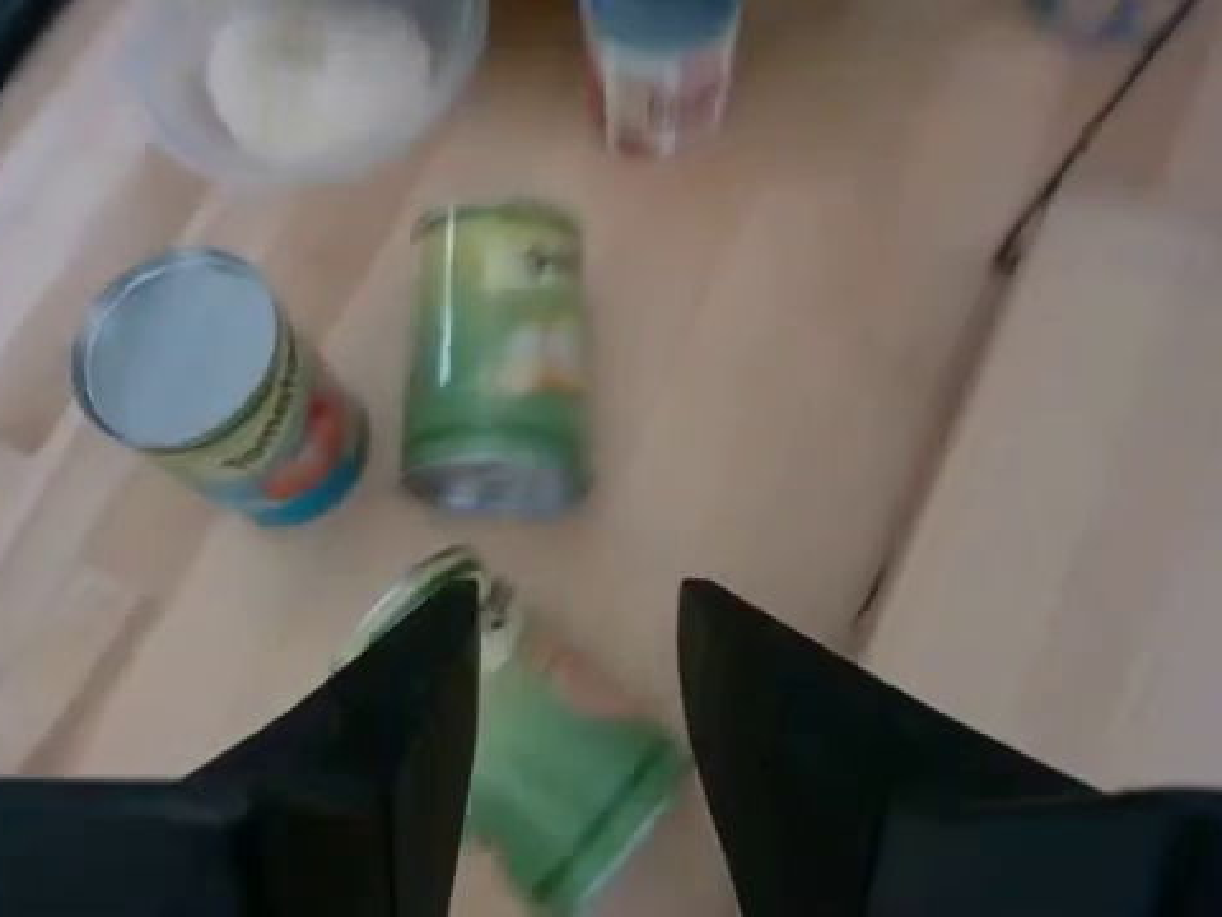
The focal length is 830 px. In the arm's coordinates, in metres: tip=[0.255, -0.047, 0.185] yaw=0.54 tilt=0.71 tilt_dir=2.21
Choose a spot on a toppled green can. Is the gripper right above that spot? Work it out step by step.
Toppled green can: at (543, 750)
Going straight down, the gripper lands at: (576, 699)
Error right in the picture ~ -0.010 m
Error up in the picture ~ -0.014 m
Picture right, in the arm's axes = (cos(yaw), sin(yaw)) = (cos(0.54), sin(0.54)) = (0.858, 0.514)
Picture up, in the arm's axes = (-sin(yaw), cos(yaw)) = (-0.514, 0.858)
Move = error right * picture right + error up * picture up = -0.010 * (0.858, 0.514) + (-0.014) * (-0.514, 0.858) = (-0.001, -0.017) m
New position = tip + move = (0.255, -0.047) + (-0.001, -0.017) = (0.254, -0.064) m
Distance to move = sqrt((-0.001)**2 + (-0.017)**2) = 0.017 m
Lined up (within 0.02 m)? 0.017 < 0.02, so yes
